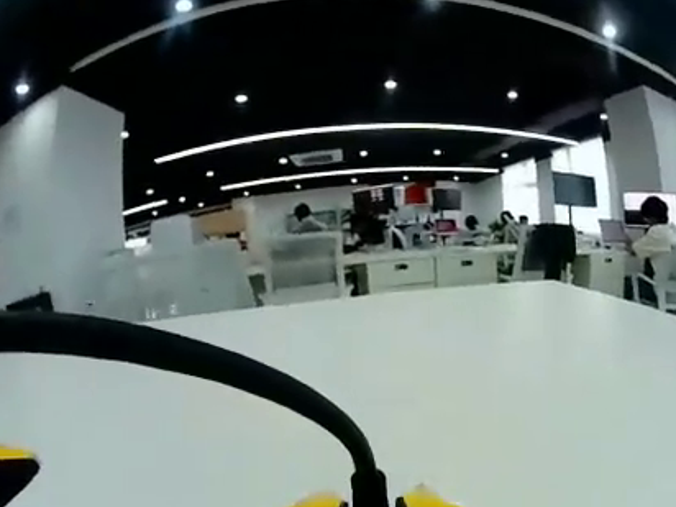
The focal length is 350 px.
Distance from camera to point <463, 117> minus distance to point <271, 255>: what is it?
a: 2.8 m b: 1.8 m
a
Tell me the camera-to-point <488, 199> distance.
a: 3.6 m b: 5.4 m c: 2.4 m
b
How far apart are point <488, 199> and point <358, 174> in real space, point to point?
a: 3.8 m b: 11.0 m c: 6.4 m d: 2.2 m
d
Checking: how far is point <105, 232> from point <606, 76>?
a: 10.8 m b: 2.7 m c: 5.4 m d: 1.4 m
c
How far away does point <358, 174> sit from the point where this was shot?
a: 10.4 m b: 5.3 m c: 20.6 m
b
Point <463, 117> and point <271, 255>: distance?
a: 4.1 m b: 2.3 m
a
